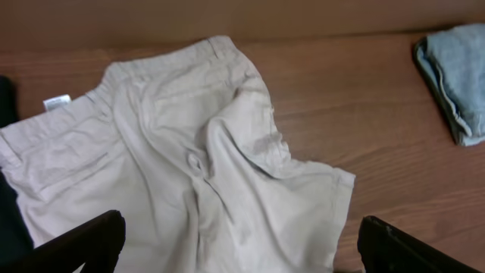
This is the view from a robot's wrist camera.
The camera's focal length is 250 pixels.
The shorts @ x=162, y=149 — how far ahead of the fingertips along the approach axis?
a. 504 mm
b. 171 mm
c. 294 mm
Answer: c.
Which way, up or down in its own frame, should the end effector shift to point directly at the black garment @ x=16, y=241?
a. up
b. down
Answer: b.
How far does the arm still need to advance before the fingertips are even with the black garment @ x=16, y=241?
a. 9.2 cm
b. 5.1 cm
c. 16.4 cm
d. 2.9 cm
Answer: c.
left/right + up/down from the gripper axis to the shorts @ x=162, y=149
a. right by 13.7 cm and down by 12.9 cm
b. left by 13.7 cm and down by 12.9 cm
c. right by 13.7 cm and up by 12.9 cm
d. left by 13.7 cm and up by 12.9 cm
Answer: b.
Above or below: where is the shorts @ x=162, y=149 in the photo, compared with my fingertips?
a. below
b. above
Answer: b.
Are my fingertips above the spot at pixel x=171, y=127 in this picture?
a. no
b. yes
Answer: a.
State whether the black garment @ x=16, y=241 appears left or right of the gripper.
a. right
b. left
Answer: b.
